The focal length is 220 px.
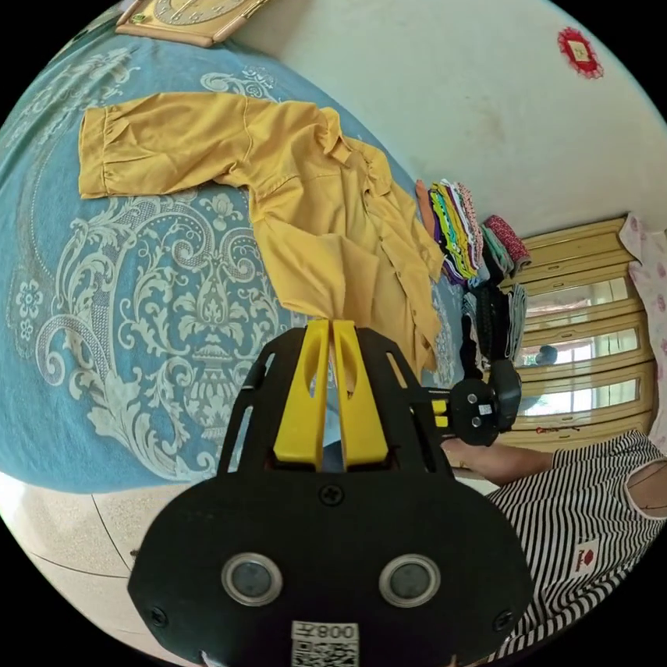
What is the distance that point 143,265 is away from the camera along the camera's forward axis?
0.185m

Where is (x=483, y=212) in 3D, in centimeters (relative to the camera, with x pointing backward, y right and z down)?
(-112.8, 99.9, -79.4)

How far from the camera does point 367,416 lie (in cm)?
7.4

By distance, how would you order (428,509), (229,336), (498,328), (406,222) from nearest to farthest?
(428,509) < (229,336) < (406,222) < (498,328)

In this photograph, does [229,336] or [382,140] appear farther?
[382,140]

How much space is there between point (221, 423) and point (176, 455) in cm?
6.8

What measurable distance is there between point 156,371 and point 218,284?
0.130m

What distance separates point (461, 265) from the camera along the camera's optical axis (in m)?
0.926

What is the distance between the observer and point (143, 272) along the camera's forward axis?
18.5 cm

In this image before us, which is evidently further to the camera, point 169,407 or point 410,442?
point 169,407

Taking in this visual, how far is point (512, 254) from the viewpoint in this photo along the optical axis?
3.344 feet

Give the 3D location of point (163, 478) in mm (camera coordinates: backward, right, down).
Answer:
(-166, -188, 163)

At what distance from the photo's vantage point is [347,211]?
0.444 meters

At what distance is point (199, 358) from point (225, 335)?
0.045 metres

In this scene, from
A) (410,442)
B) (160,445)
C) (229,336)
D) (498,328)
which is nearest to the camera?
(410,442)

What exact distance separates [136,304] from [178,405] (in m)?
0.120

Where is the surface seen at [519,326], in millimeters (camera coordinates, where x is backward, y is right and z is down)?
(-946, 1010, -34)

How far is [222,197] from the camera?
26.2 cm

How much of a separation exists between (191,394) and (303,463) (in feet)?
0.708

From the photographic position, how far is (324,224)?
1.236 ft

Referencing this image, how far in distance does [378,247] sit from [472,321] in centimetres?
92.8

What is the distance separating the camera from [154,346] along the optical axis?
0.191m
